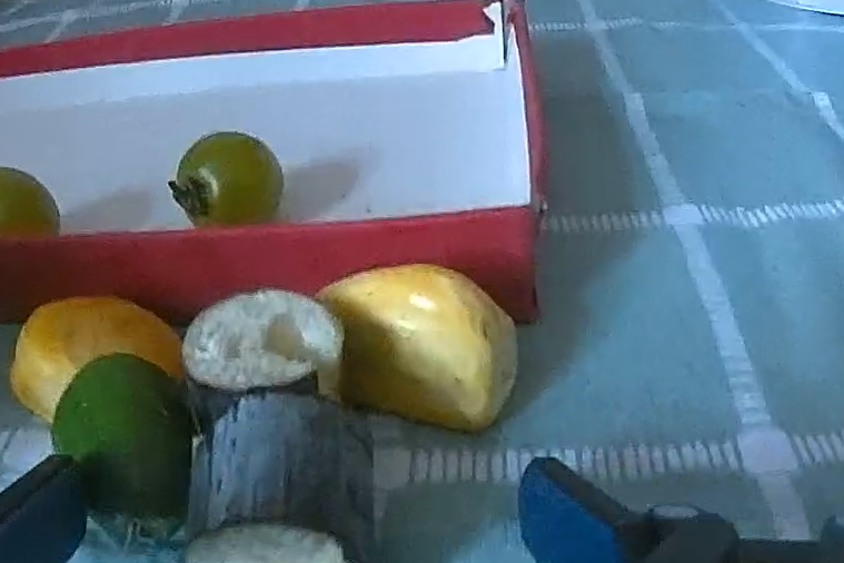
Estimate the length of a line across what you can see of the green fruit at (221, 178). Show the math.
Physical size ≈ 3.4 cm
Opposite edges: (174, 178), (283, 178)
Apparent size = 283 - 174 = 109 px
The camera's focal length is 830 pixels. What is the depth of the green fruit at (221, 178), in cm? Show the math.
Distance from the camera = focal length × physical size / apparent size = 830 × 3.4 / 109 = 25.9 cm
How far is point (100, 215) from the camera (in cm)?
30.0
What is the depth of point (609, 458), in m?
0.17
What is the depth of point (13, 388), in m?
0.20
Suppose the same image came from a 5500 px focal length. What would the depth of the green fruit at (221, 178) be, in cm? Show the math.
Distance from the camera = focal length × physical size / apparent size = 5500 × 3.4 / 109 = 171.6 cm
